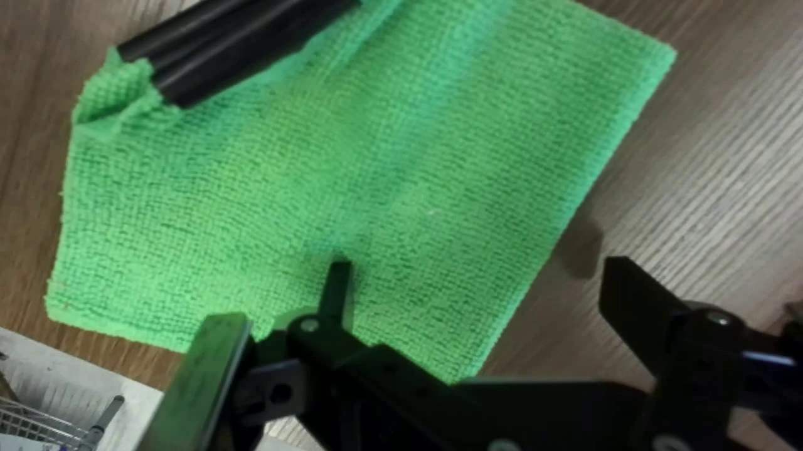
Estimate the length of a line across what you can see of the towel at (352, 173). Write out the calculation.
Real size: about 16.0 cm
Edge pixels: (70, 144), (583, 198)
Size in pixels = sqrt((583 - 70)^2 + (198 - 144)^2) = 516 px
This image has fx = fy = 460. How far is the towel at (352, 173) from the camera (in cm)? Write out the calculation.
Distance = focal length * real size / size in pixels = 460 * 16.0 / 516 = 14.3 cm
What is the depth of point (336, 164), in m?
0.145
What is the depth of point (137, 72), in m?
0.129
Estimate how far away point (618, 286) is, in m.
0.150
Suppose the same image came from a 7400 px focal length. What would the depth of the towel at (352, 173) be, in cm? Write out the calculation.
Distance = focal length * real size / size in pixels = 7400 * 16.0 / 516 = 229.5 cm
